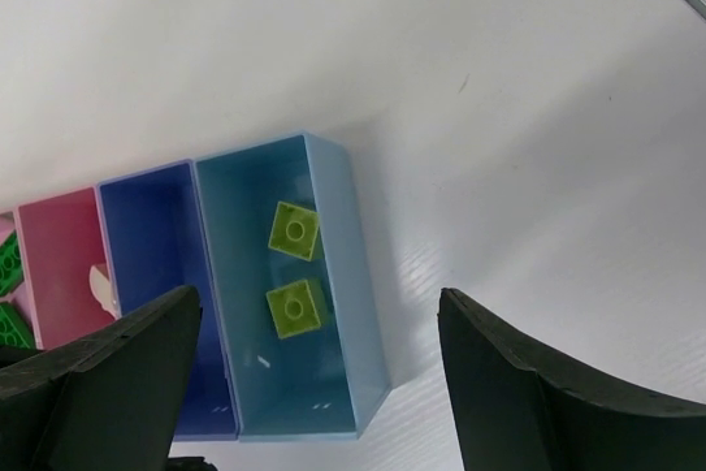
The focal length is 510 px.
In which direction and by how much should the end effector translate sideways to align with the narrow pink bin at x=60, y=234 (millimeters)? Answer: Should be 199 millimeters to the left.
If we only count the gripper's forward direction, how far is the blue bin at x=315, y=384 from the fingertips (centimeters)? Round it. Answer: Roughly 7 centimeters.
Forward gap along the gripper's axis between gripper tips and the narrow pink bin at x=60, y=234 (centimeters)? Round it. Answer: It's 16 centimeters.
